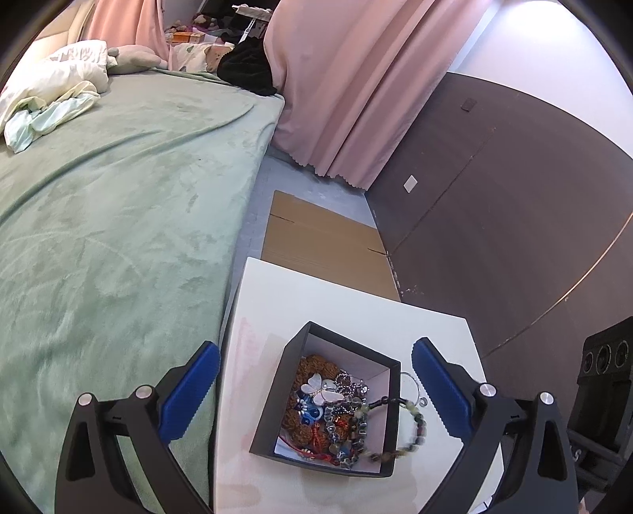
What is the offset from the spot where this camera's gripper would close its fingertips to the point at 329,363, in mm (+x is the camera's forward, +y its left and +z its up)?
(99, -13, -58)

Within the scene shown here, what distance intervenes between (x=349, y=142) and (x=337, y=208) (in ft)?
1.485

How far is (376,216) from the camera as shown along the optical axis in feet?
5.176

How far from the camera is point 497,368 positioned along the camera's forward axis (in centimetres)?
58.8

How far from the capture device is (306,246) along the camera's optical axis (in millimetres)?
1110

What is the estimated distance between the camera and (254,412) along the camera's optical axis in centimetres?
18.5

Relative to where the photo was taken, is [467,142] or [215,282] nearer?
[215,282]

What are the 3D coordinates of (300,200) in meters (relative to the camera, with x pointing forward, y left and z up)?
(1.358, 0.092, 0.406)

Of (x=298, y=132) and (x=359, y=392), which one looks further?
(x=298, y=132)

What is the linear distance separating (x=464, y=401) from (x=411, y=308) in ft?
1.136

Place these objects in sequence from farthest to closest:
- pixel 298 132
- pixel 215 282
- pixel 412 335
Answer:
pixel 298 132, pixel 412 335, pixel 215 282

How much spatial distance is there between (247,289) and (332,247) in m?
0.945

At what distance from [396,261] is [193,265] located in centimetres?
116.8

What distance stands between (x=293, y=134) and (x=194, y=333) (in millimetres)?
1551

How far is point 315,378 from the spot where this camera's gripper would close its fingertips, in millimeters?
102

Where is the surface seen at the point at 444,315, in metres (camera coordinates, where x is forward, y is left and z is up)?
(0.420, -0.247, -0.086)

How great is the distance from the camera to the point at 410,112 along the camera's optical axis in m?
1.253

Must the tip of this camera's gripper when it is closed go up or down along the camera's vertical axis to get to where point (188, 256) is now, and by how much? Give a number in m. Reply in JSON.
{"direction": "up", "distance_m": 0.052}

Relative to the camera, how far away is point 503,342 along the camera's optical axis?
59.7 cm

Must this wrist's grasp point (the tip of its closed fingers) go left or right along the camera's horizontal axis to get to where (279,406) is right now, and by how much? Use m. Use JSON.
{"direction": "left", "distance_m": 0.027}

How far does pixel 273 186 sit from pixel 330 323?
3.966ft

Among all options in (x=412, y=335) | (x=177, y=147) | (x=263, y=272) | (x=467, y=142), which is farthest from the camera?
(x=467, y=142)

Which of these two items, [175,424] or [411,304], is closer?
[175,424]

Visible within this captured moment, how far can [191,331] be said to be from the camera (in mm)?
210

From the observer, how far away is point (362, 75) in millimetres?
1084

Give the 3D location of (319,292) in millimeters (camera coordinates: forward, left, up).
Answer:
(318, -3, -29)

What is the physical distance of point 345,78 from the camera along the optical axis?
3.597 ft
